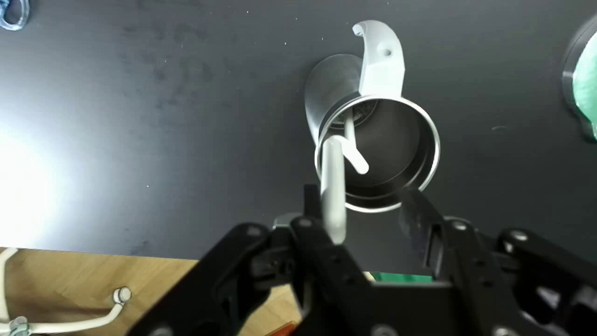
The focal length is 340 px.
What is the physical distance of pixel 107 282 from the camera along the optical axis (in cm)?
152.1

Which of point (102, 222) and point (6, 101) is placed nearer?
point (6, 101)

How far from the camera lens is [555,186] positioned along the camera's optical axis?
497mm

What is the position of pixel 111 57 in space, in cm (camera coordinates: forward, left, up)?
(42.8, 23.7, 14.0)

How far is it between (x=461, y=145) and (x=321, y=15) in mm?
257

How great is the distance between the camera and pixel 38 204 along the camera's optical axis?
51.4 centimetres

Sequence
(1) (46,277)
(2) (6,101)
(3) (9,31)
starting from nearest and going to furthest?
(3) (9,31), (2) (6,101), (1) (46,277)

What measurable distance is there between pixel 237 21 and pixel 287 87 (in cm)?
9.7

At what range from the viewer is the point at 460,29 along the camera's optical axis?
16.32 inches

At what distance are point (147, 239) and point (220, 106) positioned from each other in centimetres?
25.0

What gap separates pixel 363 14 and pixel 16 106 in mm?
466

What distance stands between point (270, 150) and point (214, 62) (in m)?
0.135

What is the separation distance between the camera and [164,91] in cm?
44.5

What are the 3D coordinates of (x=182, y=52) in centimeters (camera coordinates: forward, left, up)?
(42.5, 14.6, 14.6)

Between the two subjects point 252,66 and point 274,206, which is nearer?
point 252,66

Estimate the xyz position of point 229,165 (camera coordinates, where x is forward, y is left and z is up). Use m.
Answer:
(0.486, 0.101, 0.006)

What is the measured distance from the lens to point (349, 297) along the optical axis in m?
0.080

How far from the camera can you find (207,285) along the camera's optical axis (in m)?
0.092

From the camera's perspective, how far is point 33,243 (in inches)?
21.32

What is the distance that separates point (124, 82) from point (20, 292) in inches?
64.79

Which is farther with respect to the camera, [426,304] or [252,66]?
[252,66]

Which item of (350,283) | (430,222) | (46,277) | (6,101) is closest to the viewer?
(350,283)

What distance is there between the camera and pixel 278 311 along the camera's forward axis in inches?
62.31
